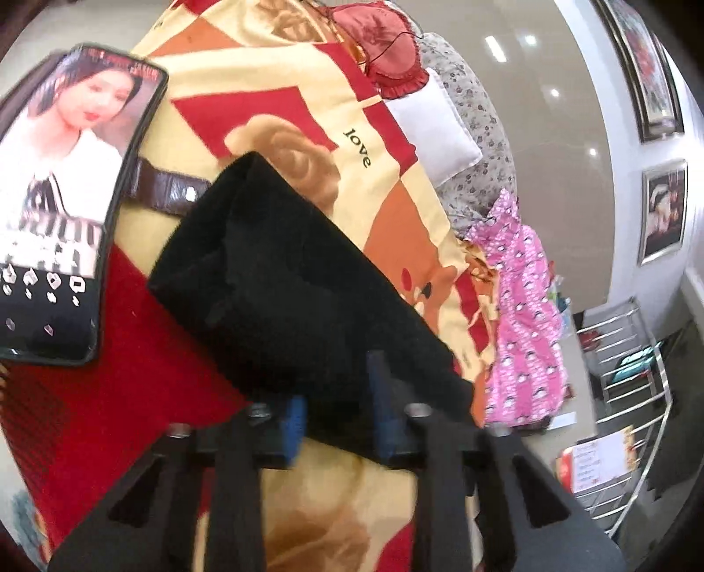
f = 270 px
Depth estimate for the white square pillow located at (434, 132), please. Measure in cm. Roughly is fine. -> 76 centimeters
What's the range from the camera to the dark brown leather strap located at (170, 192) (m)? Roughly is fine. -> 0.11 meters
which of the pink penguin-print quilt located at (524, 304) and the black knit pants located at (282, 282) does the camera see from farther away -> The pink penguin-print quilt
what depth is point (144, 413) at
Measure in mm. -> 78 millimeters
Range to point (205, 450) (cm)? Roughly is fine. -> 6 centimeters
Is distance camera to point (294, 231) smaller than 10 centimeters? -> No
